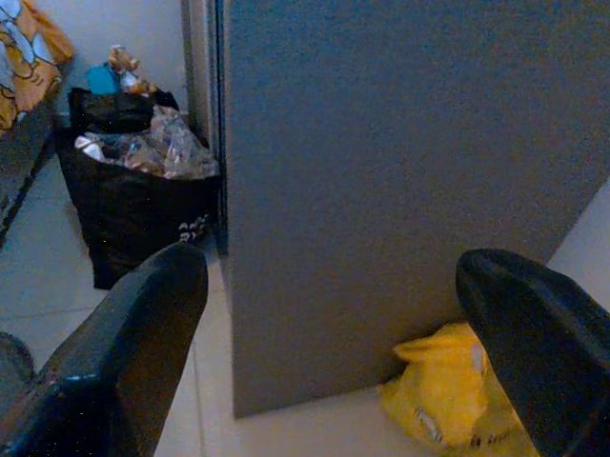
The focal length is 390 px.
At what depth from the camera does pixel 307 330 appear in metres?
0.710

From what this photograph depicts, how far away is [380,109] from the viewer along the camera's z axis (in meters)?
0.456

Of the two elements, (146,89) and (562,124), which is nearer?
(562,124)

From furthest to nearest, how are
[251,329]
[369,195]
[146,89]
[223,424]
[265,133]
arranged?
[146,89] → [223,424] → [251,329] → [369,195] → [265,133]

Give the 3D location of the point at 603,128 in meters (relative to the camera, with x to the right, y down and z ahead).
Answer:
(0.457, -0.144, 0.579)

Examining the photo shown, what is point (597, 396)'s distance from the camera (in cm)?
6.1

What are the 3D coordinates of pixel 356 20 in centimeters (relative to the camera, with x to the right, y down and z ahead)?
(5.6, -20.1, 38.2)

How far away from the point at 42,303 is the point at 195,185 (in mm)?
508

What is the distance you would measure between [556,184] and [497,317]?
67.3 cm

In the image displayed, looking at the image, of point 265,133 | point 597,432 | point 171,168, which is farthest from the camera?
point 171,168

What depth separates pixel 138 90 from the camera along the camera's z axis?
1429 millimetres

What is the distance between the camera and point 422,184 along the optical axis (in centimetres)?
55.2

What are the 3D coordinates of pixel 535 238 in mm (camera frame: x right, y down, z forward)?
(443, 28, 725)

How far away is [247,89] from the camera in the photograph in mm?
399

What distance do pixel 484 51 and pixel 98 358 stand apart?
0.504m

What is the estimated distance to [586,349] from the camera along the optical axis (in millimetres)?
63

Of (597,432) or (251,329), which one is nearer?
(597,432)

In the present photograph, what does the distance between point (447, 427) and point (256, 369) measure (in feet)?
1.214

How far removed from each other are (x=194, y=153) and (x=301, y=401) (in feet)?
2.189

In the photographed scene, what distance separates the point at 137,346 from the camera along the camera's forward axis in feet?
0.213

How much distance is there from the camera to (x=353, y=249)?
605 millimetres

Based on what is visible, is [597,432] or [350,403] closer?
[597,432]

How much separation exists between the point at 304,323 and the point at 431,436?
341mm
